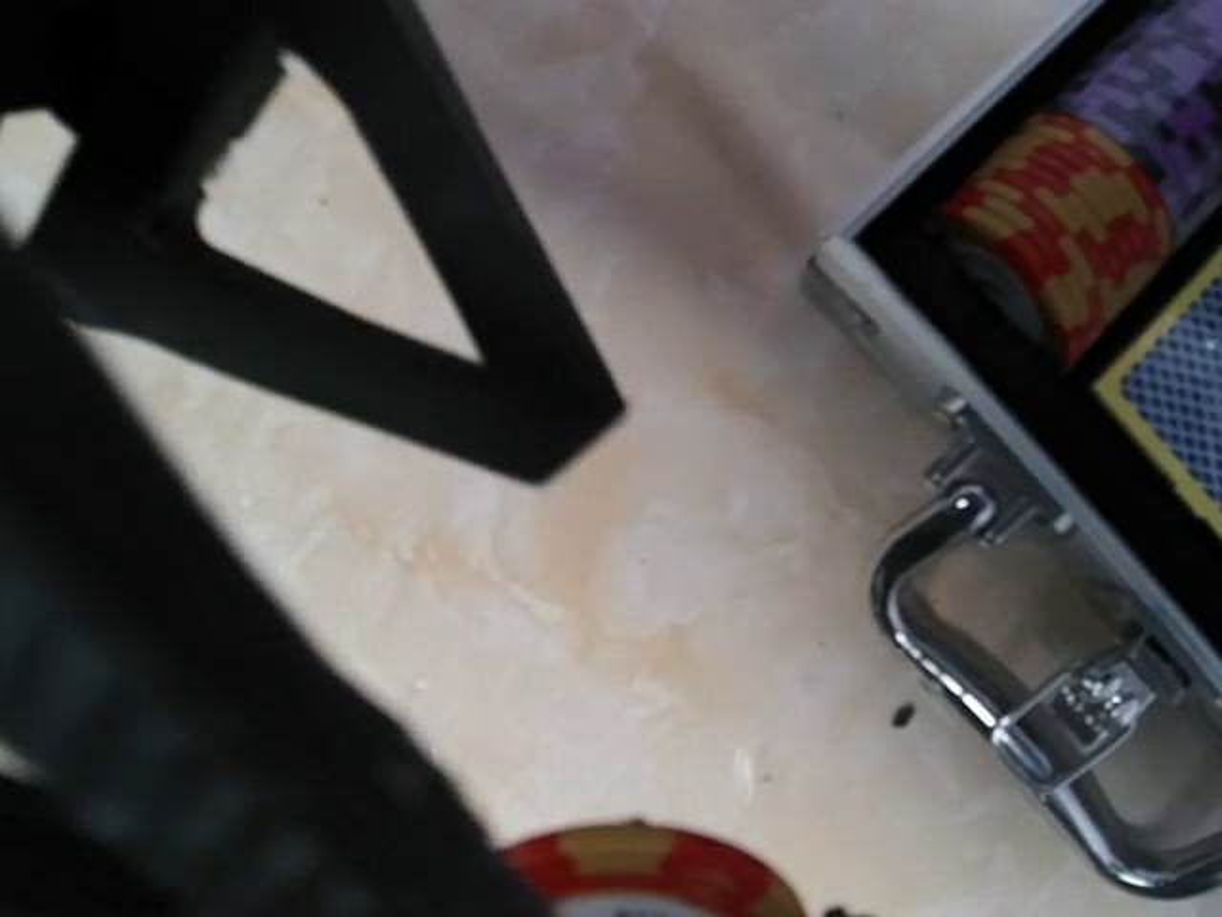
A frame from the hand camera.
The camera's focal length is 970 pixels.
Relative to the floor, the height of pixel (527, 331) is 9.6 centimeters.
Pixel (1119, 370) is 2.5 centimeters above the floor.
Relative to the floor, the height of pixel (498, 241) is 10.1 centimeters.
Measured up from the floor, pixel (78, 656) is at 17.2 centimeters.
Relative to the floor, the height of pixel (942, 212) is 3.3 centimeters.
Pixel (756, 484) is 0.0 centimeters above the floor.
